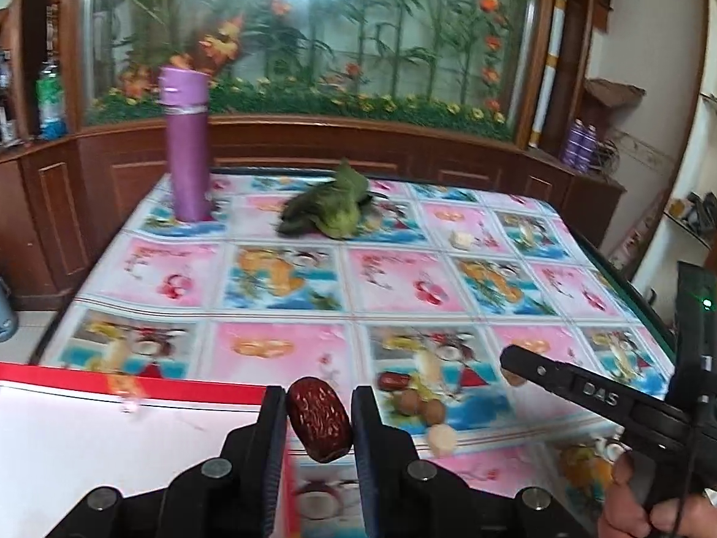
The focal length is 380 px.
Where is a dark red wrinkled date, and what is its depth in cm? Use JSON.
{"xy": [318, 420], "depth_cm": 11.1}
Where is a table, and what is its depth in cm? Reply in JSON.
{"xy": [565, 280], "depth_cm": 49.4}
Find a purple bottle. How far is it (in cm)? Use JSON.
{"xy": [189, 146], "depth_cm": 45.8}
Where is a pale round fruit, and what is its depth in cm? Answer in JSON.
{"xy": [443, 440], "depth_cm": 26.3}
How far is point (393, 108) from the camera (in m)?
1.27
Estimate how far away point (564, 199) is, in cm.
132.3
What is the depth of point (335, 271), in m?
0.45
